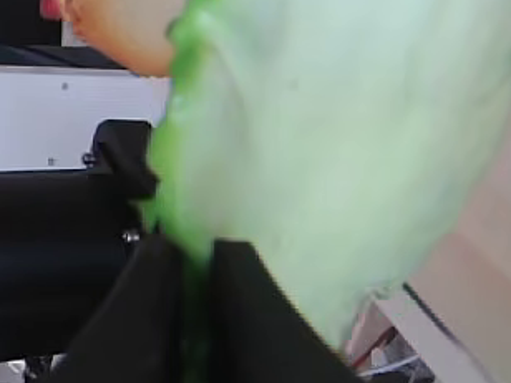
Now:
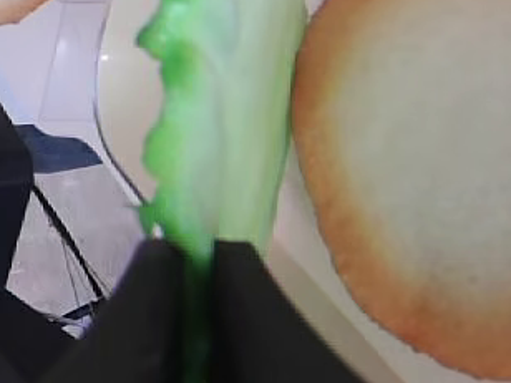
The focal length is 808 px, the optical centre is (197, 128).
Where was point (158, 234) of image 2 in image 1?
moved
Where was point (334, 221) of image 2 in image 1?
out of view
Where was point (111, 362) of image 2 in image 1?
on the gripper
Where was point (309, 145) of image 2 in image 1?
out of view
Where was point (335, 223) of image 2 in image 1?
out of view
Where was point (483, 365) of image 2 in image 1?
out of view
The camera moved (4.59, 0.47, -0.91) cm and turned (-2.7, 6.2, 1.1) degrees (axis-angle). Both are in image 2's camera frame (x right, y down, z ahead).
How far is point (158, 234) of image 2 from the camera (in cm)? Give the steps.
In image 1: it moved, so can't triangulate
Depth ≈ 12.0 cm
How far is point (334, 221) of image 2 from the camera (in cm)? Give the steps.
In image 1: out of view, so can't triangulate
Depth ≈ 19.0 cm
